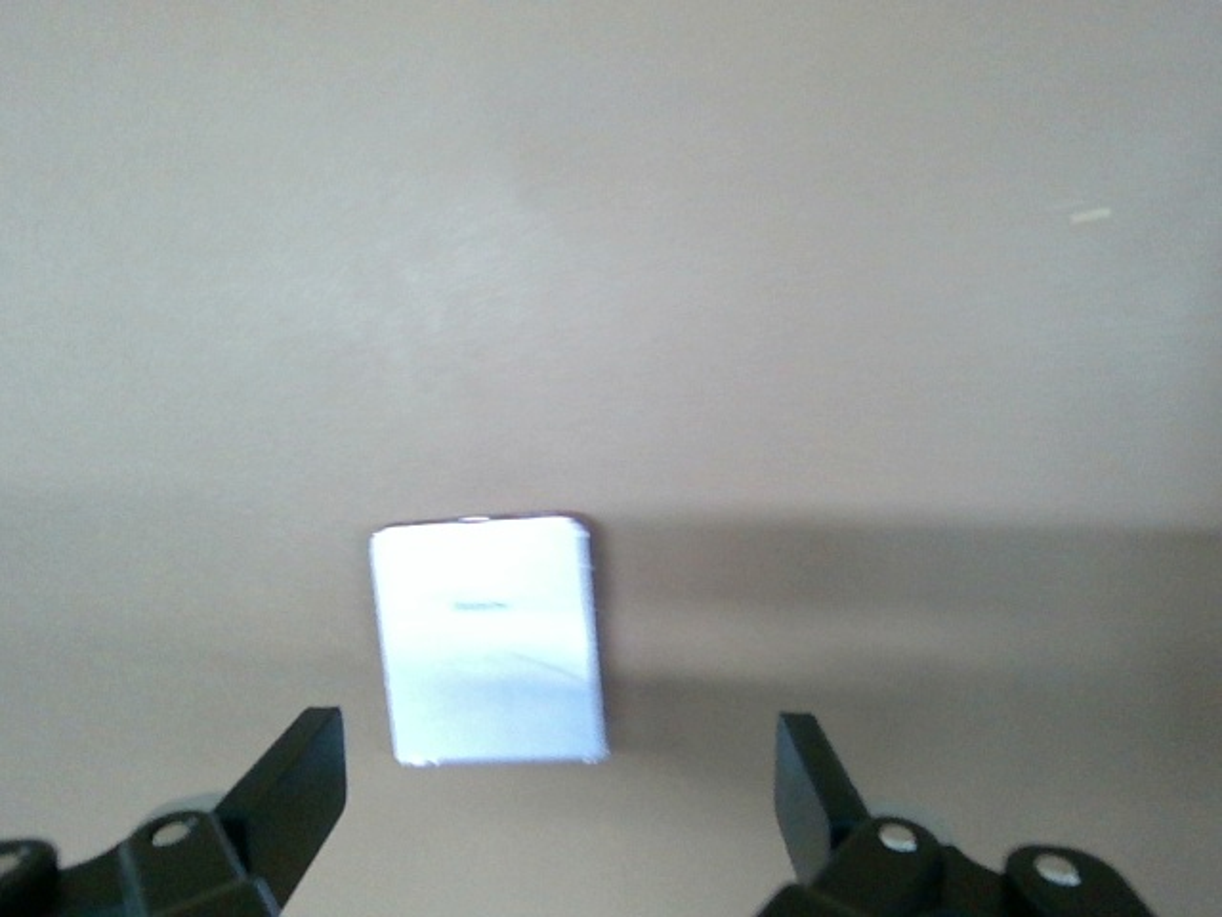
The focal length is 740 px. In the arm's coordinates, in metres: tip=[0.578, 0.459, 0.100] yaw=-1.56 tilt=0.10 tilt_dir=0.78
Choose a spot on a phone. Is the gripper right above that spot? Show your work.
Phone: pixel (489, 640)
Where the gripper would land: (603, 616)
Gap right in the image ≈ -0.040 m
Gap up in the image ≈ -0.008 m
Image right, in the arm's axes = (cos(yaw), sin(yaw)) = (cos(-1.56), sin(-1.56)) = (0.011, -1.000)
Image up, in the arm's axes = (-sin(yaw), cos(yaw)) = (1.000, 0.011)
Move = gap right × image right + gap up × image up = -0.040 × (0.011, -1.000) + (-0.008) × (1.000, 0.011) = (-0.008, 0.040) m
Goal = tip + move = (0.578, 0.459) + (-0.008, 0.040) = (0.570, 0.499) m
Length of the move = √((-0.008)² + 0.040²) = 0.041 m
Lined up (within 0.02 m)? 0.041 ≥ 0.02, so no
